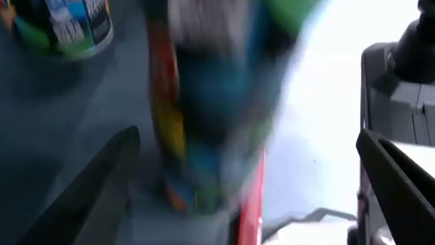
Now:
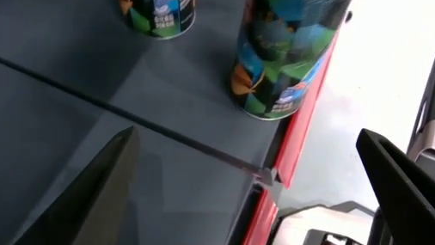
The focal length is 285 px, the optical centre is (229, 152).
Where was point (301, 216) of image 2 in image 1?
[277, 236]
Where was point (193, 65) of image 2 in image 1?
hidden
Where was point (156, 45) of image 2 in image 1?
[72, 158]
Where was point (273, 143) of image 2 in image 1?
[229, 243]
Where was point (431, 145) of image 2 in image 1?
hidden
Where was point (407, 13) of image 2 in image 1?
[324, 16]
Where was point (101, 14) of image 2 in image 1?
out of view
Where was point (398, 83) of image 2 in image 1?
[333, 82]
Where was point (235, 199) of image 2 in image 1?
out of view
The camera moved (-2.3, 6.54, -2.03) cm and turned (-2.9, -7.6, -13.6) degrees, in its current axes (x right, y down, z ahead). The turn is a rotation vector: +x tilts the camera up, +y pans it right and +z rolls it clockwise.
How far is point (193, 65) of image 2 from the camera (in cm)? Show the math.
In image 1: hidden, so can't triangulate
Estimated depth ≈ 25.5 cm
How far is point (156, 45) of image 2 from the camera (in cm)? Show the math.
In image 1: (72, 158)
Lens distortion: small
Corrected for the turn = (72, 158) rotated by (2.9, 7.6, 13.6) degrees = (122, 113)
Shift in y = 113 - 45 = 68 px
Pixels from centre = 113 - 152 = -39 px
Depth = (focal length × move down - pixels from centre × move ahead) / shift = (285 × 6.54 - (-39) × (-2.03)) / 68 = (1863.9 - 79.17) / 68 = 1784.73 / 68 = 26.2 cm
